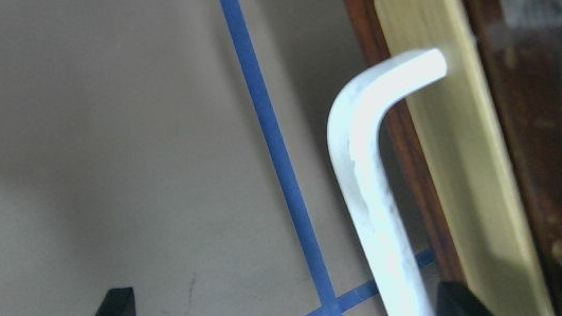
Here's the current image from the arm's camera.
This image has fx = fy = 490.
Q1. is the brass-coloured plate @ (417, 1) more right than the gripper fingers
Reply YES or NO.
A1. YES.

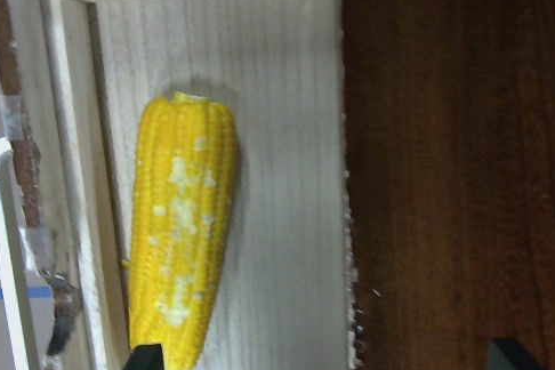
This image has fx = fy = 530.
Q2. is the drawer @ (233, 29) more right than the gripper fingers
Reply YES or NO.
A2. NO.

